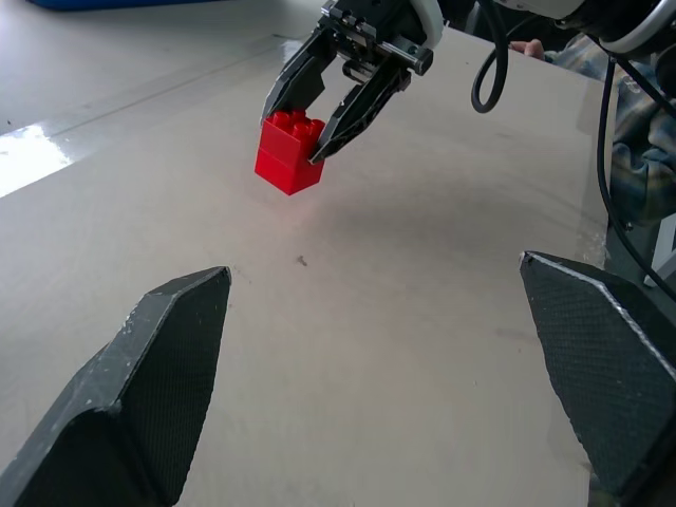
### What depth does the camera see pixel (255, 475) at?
15.5 cm

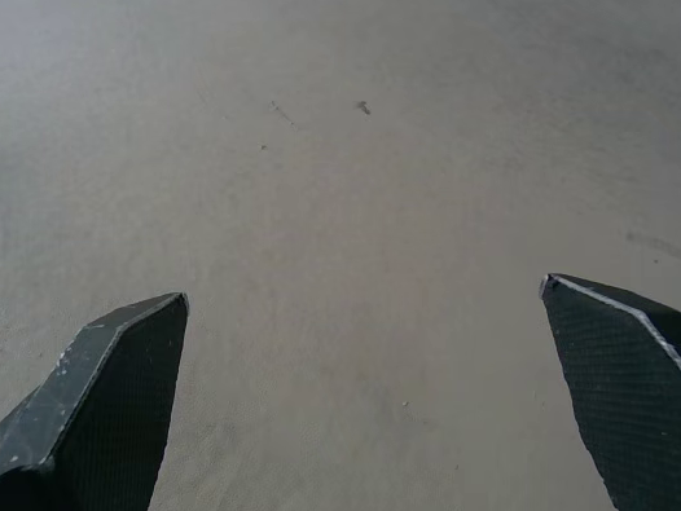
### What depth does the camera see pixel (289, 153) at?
18.8 cm

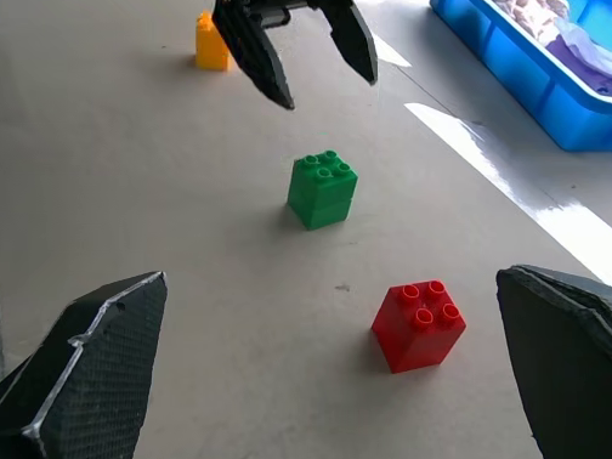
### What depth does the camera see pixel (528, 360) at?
8.8 cm

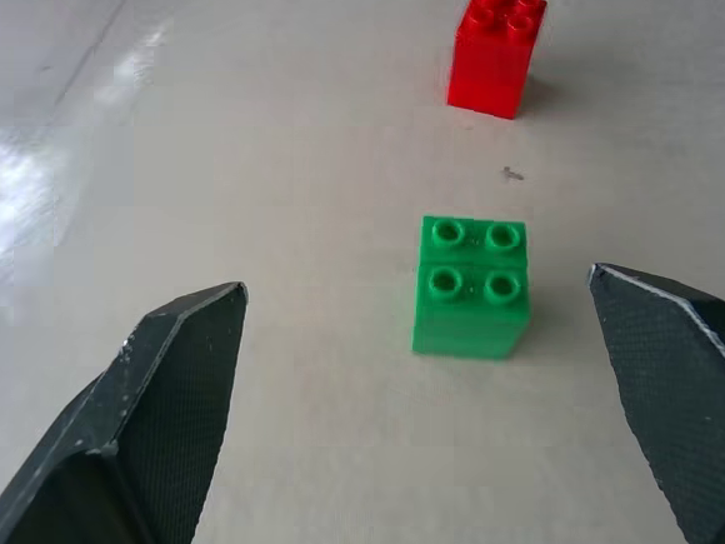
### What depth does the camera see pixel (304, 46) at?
24.0 cm

